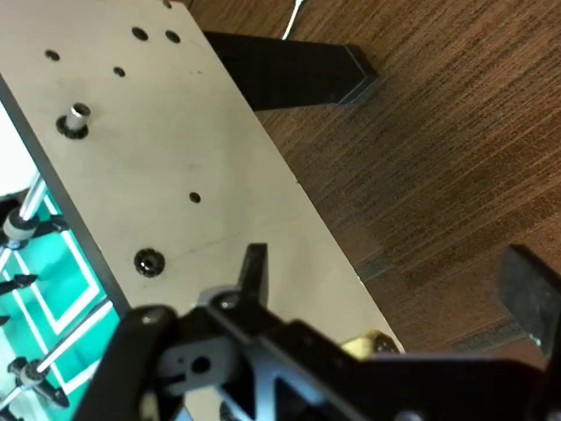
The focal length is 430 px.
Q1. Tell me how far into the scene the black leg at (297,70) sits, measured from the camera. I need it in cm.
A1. 81.7 centimetres

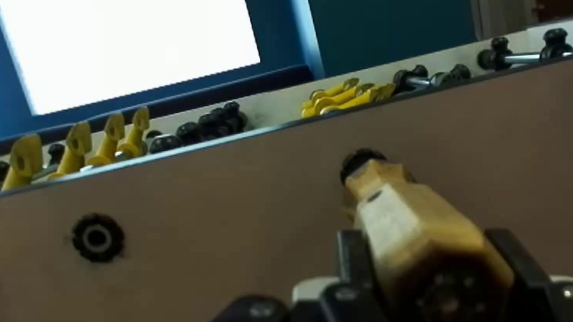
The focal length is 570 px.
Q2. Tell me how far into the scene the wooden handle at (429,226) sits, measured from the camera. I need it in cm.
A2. 13.6 centimetres

